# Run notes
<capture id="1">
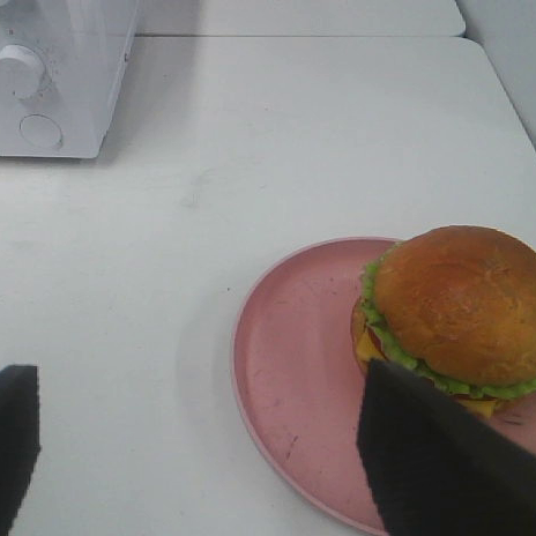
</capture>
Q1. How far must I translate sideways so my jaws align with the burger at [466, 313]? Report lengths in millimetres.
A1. 147 mm right

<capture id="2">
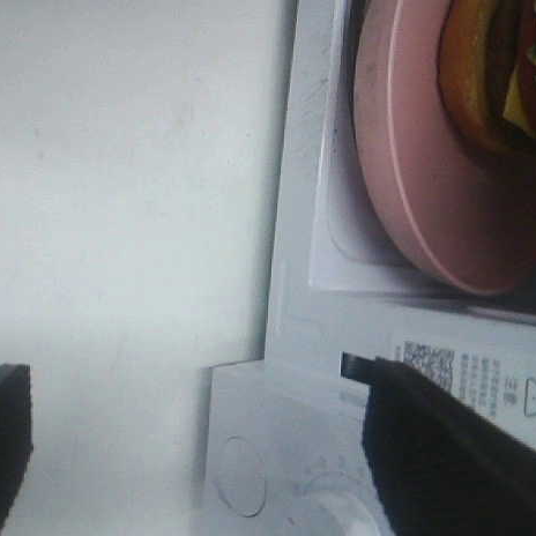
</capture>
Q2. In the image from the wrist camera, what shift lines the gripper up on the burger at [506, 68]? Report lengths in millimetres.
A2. 168 mm right, 54 mm up

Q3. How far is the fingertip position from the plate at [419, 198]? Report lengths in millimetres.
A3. ~237 mm

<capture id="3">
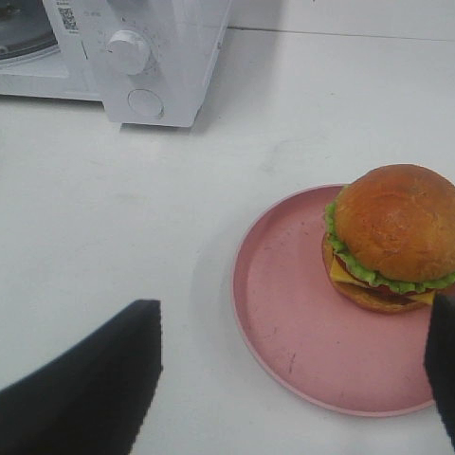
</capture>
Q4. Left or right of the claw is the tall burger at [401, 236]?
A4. Right

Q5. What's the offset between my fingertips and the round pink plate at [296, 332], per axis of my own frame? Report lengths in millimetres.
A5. 6 mm right, 154 mm down, 215 mm forward

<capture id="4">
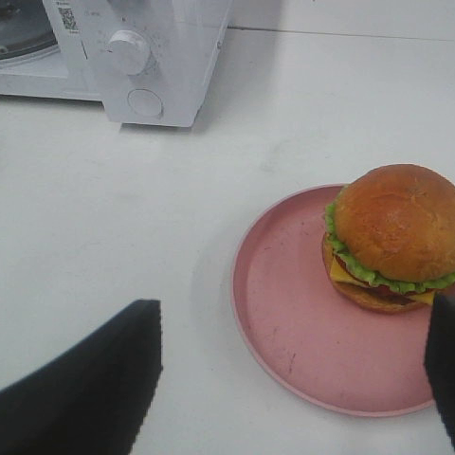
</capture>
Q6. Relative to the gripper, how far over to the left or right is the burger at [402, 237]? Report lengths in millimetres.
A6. 79 mm right

